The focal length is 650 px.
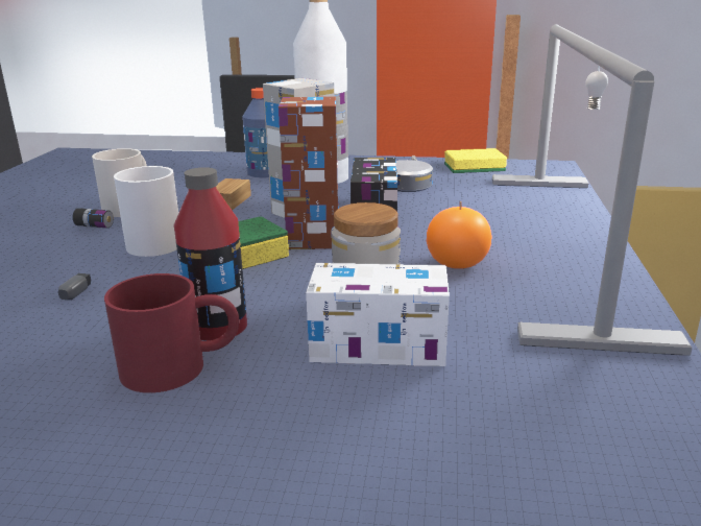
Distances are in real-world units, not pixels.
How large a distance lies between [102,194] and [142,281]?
440 millimetres

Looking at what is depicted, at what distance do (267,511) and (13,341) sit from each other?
36.7cm

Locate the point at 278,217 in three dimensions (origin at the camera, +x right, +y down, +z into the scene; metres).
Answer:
(-0.110, -0.069, 0.986)

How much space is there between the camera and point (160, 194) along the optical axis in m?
0.83

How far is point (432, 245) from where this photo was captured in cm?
78.4

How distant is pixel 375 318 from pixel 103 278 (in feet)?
1.26

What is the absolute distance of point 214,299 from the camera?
587 mm

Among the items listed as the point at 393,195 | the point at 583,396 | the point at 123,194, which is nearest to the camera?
the point at 583,396

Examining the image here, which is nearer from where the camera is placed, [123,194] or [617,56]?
[617,56]

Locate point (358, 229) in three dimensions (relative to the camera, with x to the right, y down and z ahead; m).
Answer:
(0.008, -0.034, 0.648)

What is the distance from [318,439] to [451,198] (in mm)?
625

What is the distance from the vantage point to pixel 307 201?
33.16 inches

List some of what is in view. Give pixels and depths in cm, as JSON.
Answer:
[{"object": "box", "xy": [378, 314], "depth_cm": 58.8}, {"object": "plug", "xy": [74, 286], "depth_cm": 74.1}, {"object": "mug", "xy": [161, 333], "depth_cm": 55.6}]

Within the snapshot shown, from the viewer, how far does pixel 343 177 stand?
1.15 metres

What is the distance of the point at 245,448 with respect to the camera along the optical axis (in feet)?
1.66

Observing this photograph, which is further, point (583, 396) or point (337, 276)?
point (337, 276)

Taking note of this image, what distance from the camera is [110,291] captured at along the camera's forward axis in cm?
57.8

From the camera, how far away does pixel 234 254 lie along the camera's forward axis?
63.5 centimetres
